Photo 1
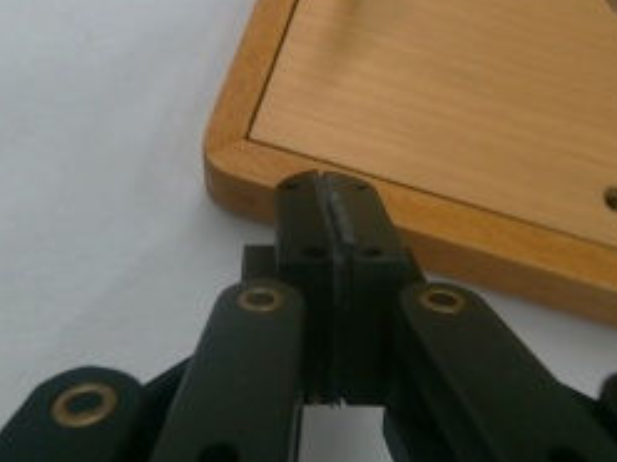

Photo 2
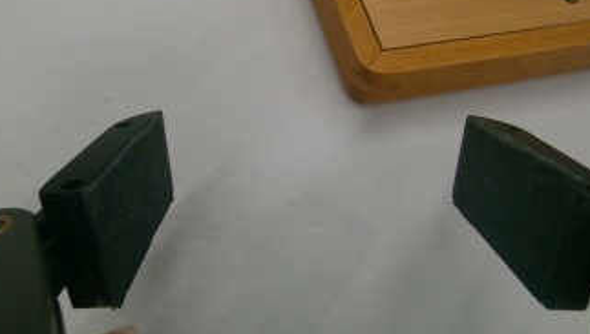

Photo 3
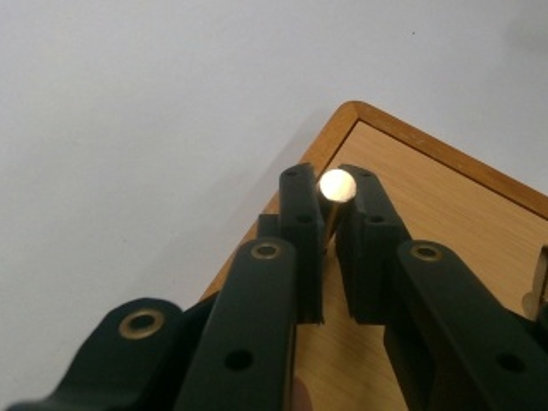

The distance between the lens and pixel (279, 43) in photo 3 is 18 centimeters.
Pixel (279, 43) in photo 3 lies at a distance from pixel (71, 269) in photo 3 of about 13 centimeters.
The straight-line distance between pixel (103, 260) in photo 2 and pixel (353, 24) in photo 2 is 11 centimeters.
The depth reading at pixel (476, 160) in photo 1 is 12 centimeters.
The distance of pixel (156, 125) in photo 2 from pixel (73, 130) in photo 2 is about 5 centimeters.
